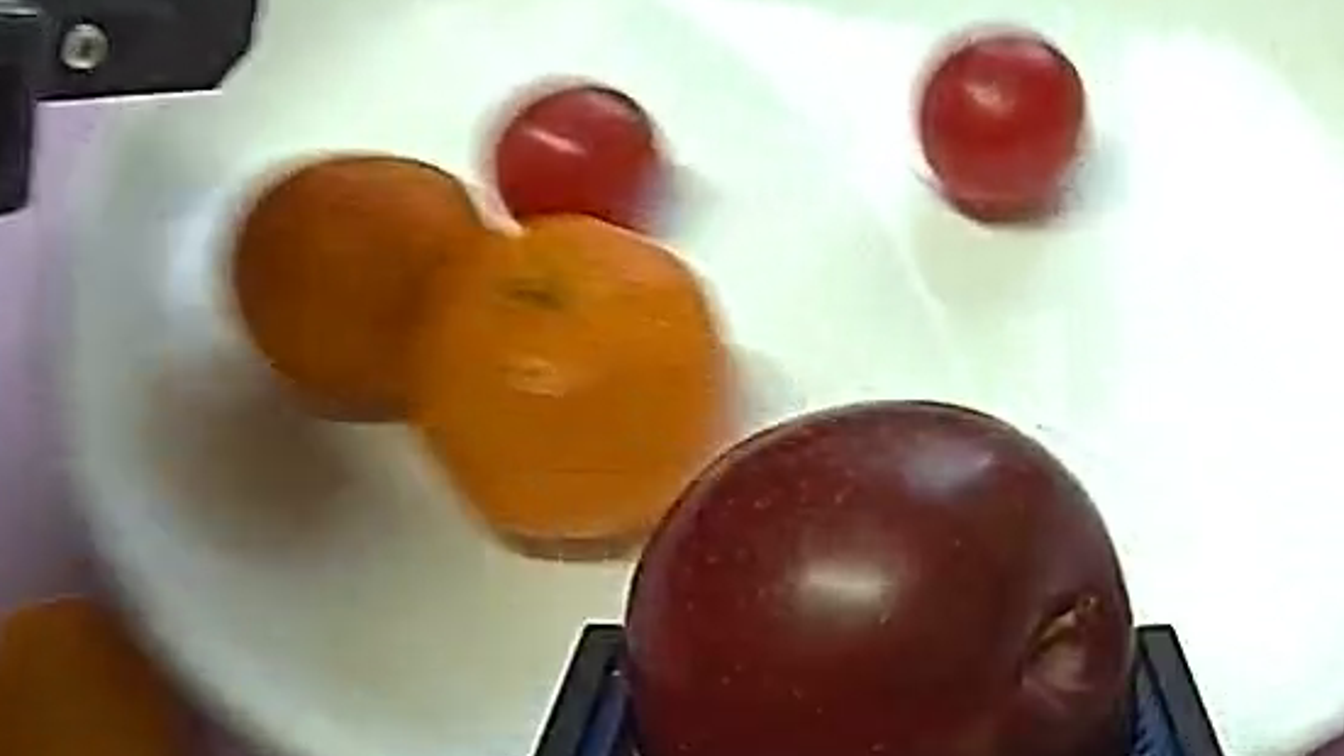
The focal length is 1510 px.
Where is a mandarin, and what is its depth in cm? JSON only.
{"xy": [571, 359], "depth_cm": 19.5}
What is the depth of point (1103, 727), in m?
0.106
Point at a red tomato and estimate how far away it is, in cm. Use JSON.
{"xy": [1003, 108], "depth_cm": 24.8}
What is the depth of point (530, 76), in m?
0.293
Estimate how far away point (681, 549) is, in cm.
10.9
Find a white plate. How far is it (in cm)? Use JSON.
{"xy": [1315, 306], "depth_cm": 24.1}
